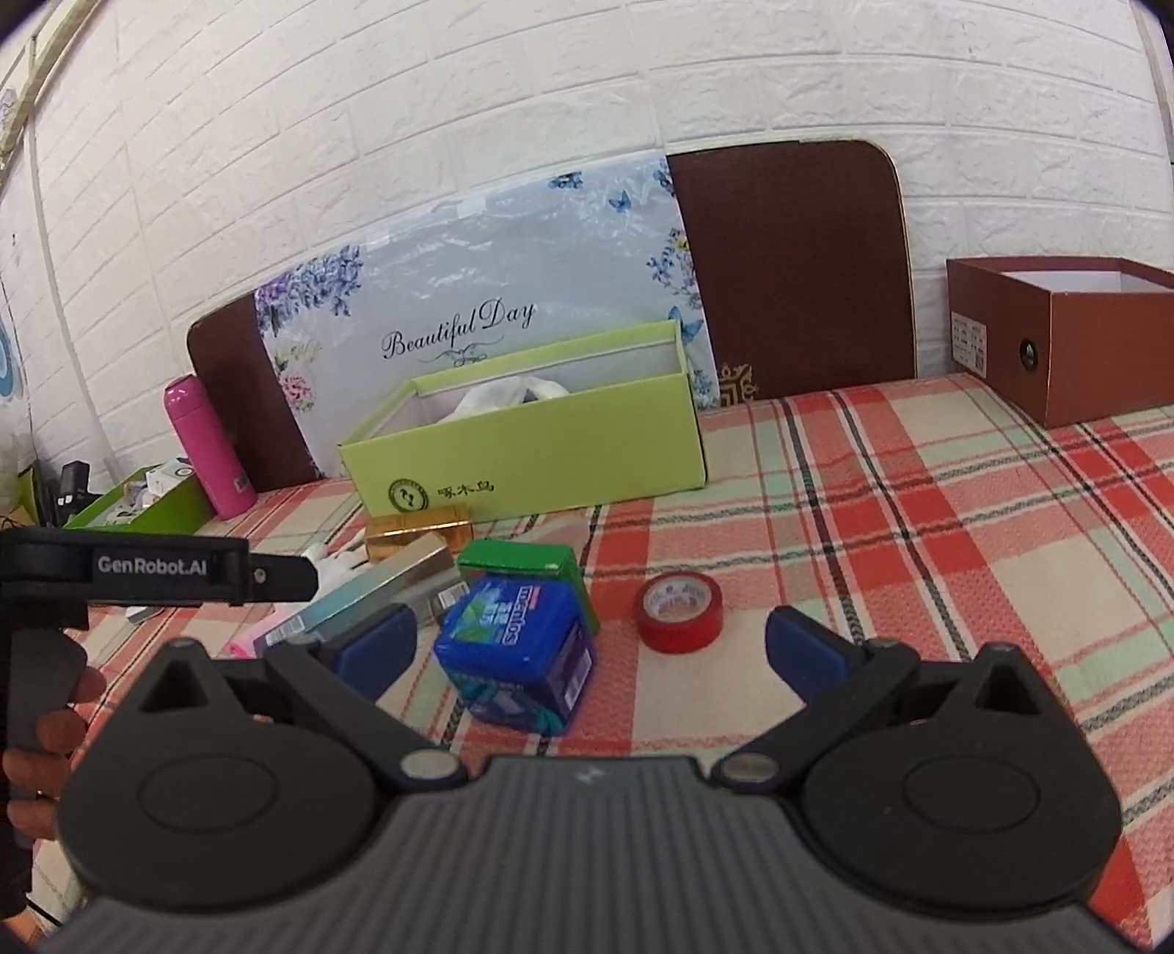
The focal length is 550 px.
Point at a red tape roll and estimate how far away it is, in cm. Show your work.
Location: (679, 607)
Edges: (635, 615), (722, 609)
Size in the image = √((722 − 635)² + (615 − 609)²) = 87 px
Real size ≈ 4.4 cm
Distance from the camera = focal length × real size / size in the image = 550 × 4.4 / 87 = 27.8 cm
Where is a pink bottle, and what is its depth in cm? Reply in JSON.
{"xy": [210, 452], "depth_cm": 58.0}
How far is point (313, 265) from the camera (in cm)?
51.2
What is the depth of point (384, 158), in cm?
46.7
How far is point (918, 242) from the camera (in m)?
0.43
